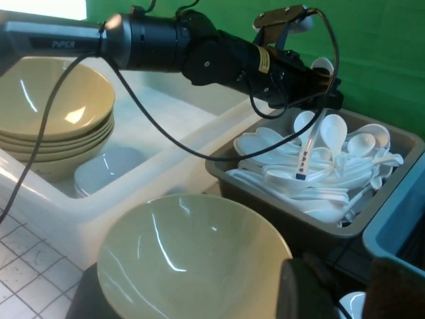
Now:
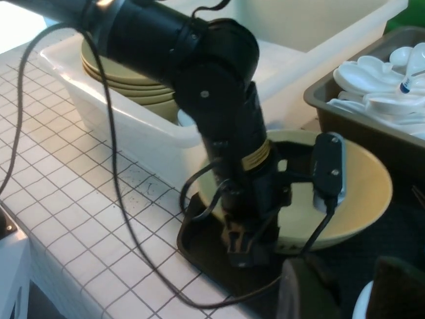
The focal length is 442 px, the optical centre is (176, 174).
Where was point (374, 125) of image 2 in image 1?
[271, 200]
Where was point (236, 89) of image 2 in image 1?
moved
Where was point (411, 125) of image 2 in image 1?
[306, 201]
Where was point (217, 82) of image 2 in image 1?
moved
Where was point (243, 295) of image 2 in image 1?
out of view
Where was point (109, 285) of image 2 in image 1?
out of view
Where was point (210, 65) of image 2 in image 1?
moved
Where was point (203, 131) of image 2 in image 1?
moved
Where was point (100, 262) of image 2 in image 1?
out of view
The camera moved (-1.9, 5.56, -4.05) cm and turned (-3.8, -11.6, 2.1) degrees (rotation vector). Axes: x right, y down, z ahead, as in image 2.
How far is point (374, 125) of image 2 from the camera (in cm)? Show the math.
Same point in image 1: (271, 200)
Lens distortion: small
With the camera's turn undone = (271, 200) rotated by (3.8, 11.6, -2.1) degrees = (371, 166)
Parallax in y = 166 - 125 = 41 px
Pixels from centre = 166 - 174 = -8 px
Depth = (focal length * move down - pixels from centre * move ahead) / parallax = (442 * 5.56 - (-8) * (-4.05)) / 41 = (2457.52 - 32.4) / 41 = 2425.12 / 41 = 59.1 cm
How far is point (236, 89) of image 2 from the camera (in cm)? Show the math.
Same point in image 1: it moved, so can't triangulate
Depth by eye ~ 35.1 cm
